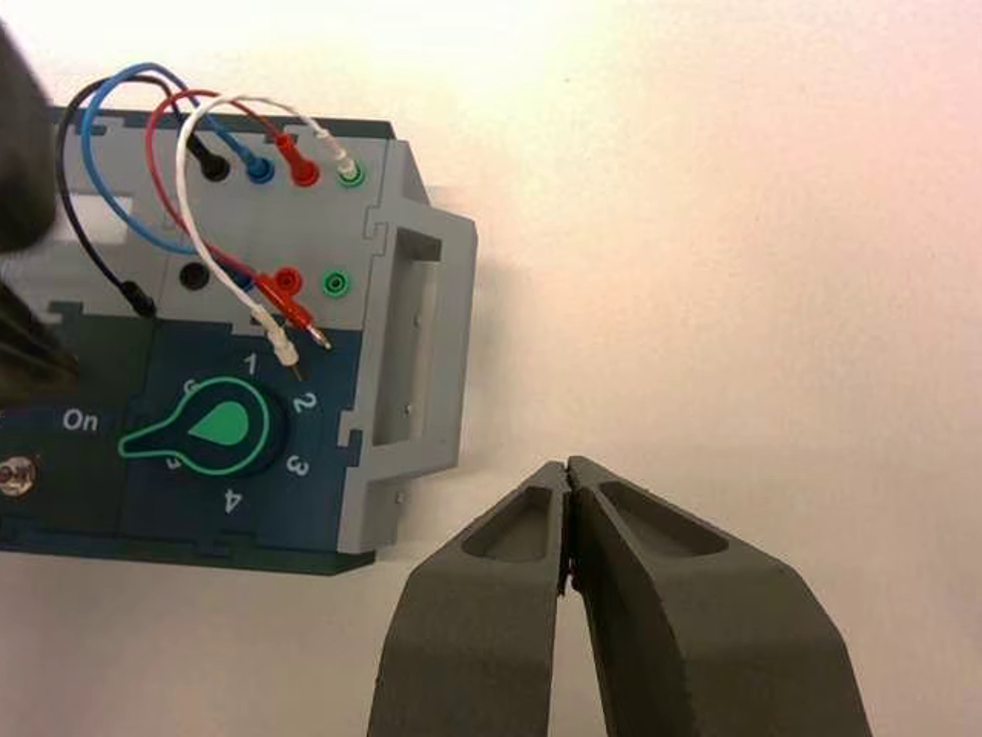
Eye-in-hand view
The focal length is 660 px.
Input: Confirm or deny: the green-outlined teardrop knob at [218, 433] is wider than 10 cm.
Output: no
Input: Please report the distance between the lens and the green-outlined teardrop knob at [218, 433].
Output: around 27.2 cm
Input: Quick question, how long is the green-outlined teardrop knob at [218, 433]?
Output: around 5.5 cm
